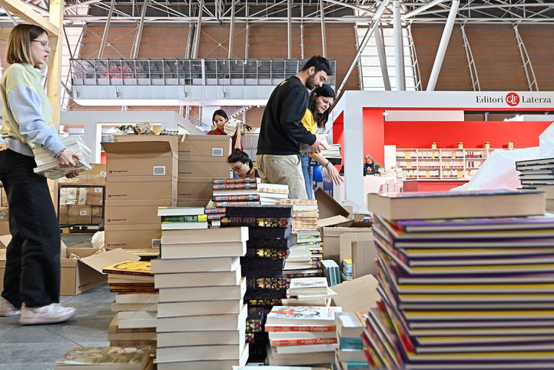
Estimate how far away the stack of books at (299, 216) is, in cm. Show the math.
Edges: (279, 204), (317, 204)
Physical size ≈ 24.8 cm
Size in the image = 317 − 279 = 38 px
Focal length ≈ 420 px
Depth = focal length × physical size / size in the image = 420 × 24.8 / 38 = 274.1 cm
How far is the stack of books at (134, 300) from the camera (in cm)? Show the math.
Edges: (130, 260), (130, 339)
Physical size ≈ 29.2 cm
Size in the image = 339 − 260 = 79 px
Depth = focal length × physical size / size in the image = 420 × 29.2 / 79 = 155.2 cm
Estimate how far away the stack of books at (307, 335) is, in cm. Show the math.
Edges: (265, 330), (336, 330)
Physical size ≈ 22.6 cm
Size in the image = 336 − 265 = 71 px
Depth = focal length × physical size / size in the image = 420 × 22.6 / 71 = 133.7 cm
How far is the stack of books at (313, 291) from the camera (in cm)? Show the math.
Edges: (286, 292), (336, 292)
Physical size ≈ 20.3 cm
Size in the image = 336 − 286 = 50 px
Depth = focal length × physical size / size in the image = 420 × 20.3 / 50 = 170.5 cm
